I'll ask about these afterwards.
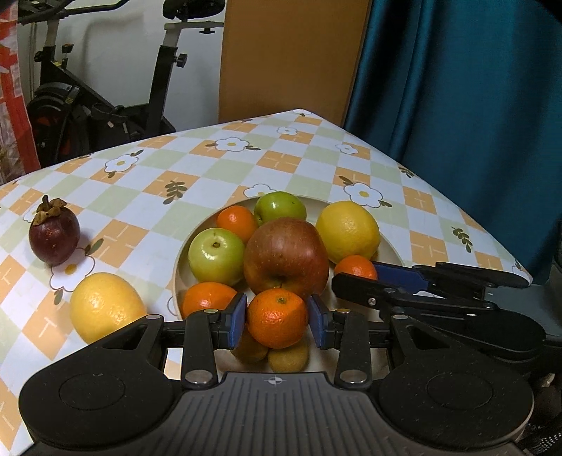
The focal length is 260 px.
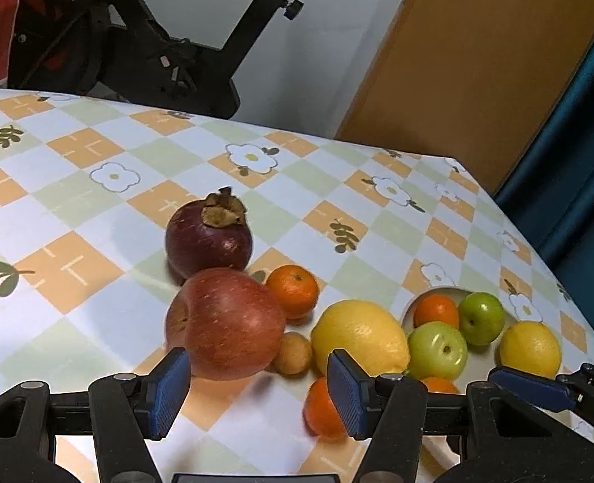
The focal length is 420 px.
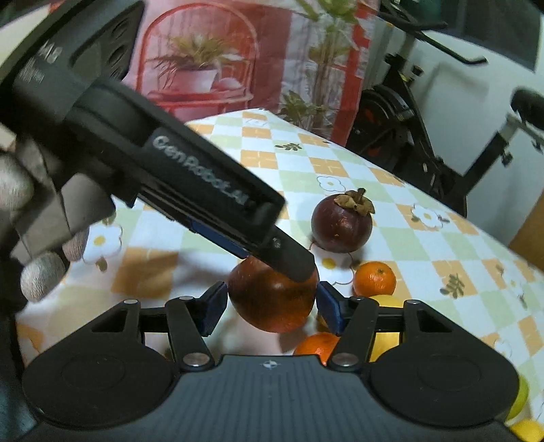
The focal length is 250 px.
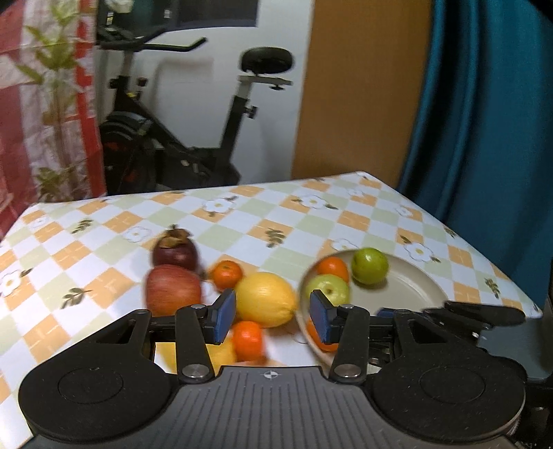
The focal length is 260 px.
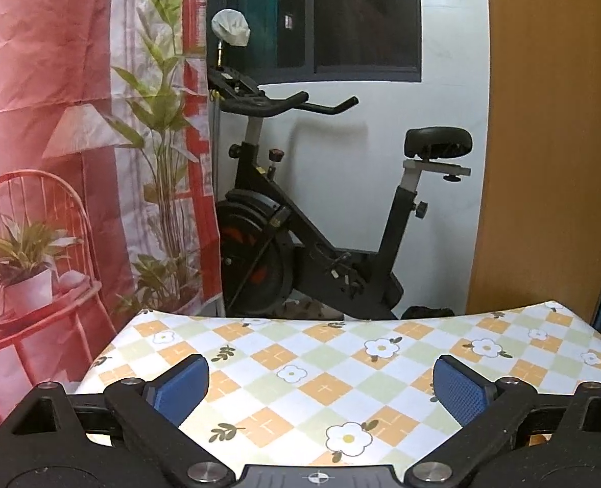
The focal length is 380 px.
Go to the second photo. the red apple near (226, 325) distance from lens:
19.8 cm
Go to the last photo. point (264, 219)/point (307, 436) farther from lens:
point (264, 219)
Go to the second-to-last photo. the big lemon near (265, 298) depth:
22.3 cm
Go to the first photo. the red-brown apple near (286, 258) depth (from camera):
15.7 cm
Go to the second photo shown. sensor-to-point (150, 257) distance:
28.0 cm
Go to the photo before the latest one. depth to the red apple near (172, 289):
20.7 cm
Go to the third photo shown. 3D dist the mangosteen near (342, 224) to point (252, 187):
14.6 cm
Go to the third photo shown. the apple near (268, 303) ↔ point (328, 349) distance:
4.8 cm
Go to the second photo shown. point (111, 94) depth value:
107.9 cm
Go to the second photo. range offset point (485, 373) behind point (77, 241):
5.7 cm
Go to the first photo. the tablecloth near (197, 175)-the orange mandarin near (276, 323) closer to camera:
the orange mandarin
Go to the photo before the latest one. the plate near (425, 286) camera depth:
28.9 cm
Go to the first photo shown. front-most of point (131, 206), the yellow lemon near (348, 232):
the yellow lemon near (348, 232)
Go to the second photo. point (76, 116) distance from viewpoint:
37.2 cm
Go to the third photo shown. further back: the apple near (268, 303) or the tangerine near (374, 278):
the tangerine
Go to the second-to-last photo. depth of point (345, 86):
54.7 cm
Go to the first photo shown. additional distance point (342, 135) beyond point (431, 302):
36.2 cm
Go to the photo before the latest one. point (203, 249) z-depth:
34.6 cm
